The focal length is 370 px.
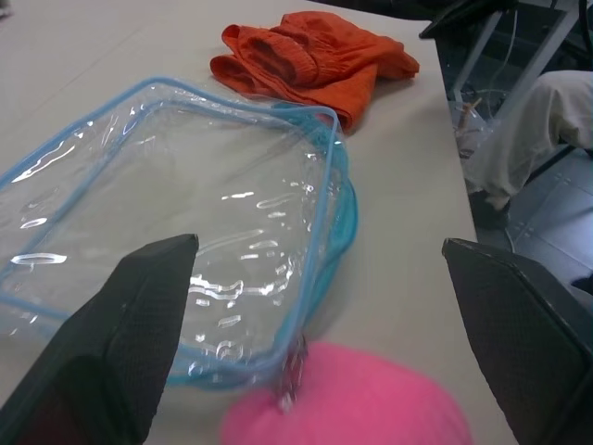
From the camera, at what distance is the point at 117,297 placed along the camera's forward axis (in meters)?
0.065

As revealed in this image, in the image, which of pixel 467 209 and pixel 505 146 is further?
pixel 505 146

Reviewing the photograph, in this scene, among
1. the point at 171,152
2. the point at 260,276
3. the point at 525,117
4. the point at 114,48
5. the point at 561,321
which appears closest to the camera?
the point at 561,321

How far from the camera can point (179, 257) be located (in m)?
0.088

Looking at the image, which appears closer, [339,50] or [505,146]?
[339,50]

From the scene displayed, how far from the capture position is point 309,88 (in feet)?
1.245

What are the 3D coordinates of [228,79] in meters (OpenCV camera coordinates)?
(-0.071, -0.151, 0.379)

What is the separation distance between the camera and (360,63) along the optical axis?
1.301ft

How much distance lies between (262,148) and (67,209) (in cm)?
15.0

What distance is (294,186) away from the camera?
271 mm

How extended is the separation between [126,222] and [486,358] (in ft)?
0.744

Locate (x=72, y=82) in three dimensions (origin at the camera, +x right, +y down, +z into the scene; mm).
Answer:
(-224, -143, 361)

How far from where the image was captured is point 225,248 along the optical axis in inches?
8.96

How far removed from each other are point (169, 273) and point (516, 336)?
7.2 cm

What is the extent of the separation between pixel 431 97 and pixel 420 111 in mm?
35

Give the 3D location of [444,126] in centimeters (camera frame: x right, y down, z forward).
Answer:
(15.2, -10.0, 37.1)

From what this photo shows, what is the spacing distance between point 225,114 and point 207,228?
140mm

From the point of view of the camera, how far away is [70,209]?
9.68 inches

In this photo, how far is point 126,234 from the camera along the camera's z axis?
0.769 feet

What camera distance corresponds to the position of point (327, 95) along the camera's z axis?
36.3 cm

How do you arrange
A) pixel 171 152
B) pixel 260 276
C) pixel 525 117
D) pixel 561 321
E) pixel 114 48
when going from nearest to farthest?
pixel 561 321, pixel 260 276, pixel 171 152, pixel 114 48, pixel 525 117

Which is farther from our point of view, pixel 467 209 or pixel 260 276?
pixel 467 209

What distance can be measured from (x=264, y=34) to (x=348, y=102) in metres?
0.130
